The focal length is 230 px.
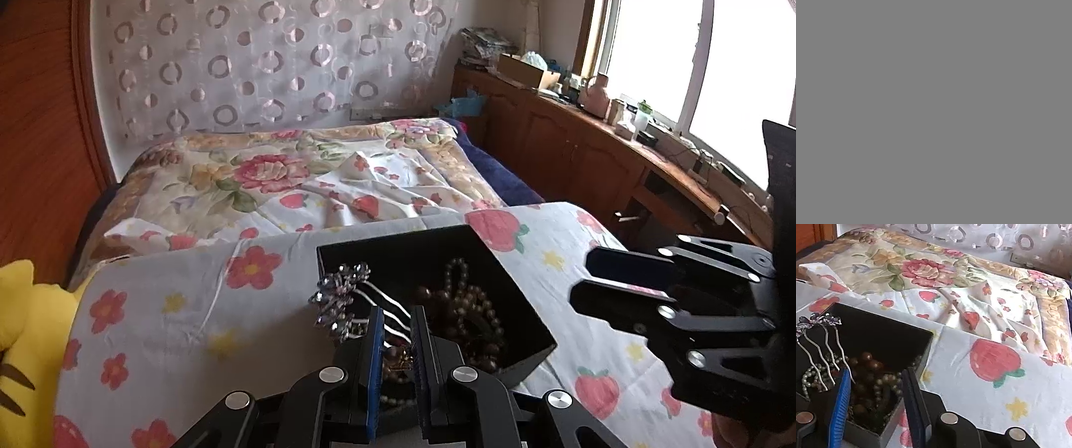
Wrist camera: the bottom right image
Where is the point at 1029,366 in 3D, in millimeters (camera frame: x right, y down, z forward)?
(139, 45, 306)

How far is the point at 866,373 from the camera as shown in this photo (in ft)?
0.729

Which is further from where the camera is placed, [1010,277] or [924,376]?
[1010,277]

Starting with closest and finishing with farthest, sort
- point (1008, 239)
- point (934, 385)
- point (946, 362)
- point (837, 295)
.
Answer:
point (934, 385) → point (946, 362) → point (837, 295) → point (1008, 239)

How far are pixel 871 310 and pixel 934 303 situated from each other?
0.514m

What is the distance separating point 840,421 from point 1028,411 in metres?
0.236

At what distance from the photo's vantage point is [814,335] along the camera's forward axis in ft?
0.711

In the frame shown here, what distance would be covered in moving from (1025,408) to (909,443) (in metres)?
0.146

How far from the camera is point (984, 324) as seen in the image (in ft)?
2.485

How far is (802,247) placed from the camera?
1.026 metres

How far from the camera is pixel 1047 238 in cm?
166.5

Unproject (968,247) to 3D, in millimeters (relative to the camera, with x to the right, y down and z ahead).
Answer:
(338, -773, 1920)

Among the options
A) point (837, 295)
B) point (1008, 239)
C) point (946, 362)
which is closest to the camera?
point (946, 362)

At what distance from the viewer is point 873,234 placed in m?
1.191

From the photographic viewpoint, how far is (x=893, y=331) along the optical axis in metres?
0.248

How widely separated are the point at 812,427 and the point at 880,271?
983 mm

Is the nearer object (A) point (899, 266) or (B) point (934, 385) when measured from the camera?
(B) point (934, 385)

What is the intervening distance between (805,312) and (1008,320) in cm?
71.4

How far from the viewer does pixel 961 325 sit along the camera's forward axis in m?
0.765

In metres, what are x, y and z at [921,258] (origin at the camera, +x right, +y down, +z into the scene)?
(-0.056, -0.403, 1.139)

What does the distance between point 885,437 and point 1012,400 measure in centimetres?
16.4

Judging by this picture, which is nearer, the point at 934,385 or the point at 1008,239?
the point at 934,385

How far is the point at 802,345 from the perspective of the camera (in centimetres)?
20.7
